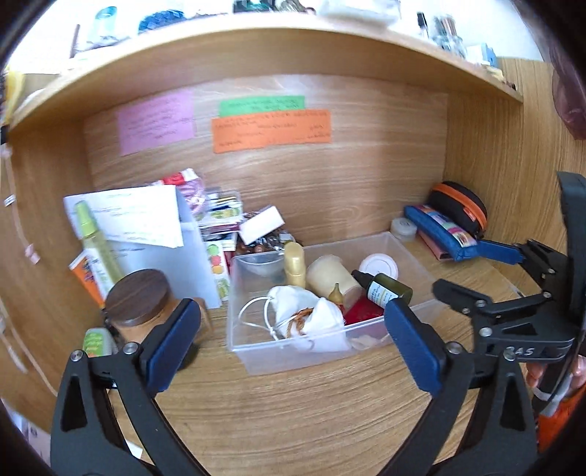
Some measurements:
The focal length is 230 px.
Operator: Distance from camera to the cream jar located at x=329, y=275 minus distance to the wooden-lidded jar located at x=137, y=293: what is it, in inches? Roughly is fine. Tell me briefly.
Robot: By about 4 in.
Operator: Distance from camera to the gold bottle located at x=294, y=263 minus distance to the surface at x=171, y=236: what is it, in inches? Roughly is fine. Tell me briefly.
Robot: By about 2 in.
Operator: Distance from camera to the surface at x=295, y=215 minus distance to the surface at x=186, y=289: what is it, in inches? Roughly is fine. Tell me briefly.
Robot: By about 5 in.
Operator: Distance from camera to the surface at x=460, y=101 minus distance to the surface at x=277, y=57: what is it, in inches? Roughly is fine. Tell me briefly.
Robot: By about 4 in.
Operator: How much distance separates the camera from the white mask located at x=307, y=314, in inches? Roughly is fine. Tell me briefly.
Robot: It's about 9 in away.
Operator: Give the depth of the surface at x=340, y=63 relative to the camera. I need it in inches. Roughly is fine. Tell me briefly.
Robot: Roughly 10 in.
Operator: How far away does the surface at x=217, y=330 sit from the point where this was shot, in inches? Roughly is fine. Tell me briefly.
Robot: Close to 12 in.
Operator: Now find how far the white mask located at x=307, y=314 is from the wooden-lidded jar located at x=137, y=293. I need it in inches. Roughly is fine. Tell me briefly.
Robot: Roughly 7 in.
